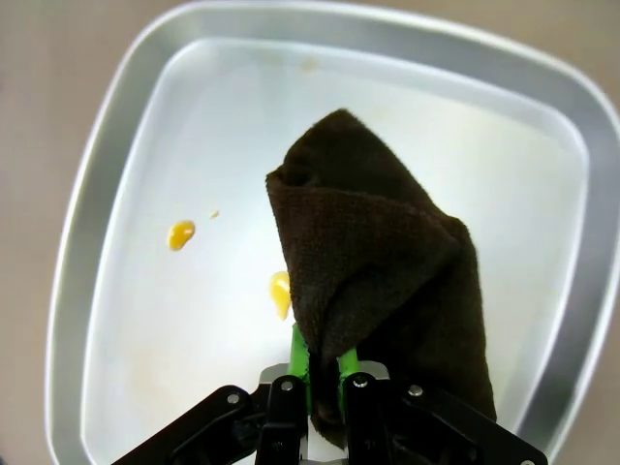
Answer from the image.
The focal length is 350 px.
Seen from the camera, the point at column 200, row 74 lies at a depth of 200 millimeters.
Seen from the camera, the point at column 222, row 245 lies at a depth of 187 millimeters.
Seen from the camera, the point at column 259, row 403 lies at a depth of 95 millimeters.
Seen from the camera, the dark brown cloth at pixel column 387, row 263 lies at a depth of 115 millimeters.
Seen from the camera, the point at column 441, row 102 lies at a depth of 169 millimeters.
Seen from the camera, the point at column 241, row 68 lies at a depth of 194 millimeters.
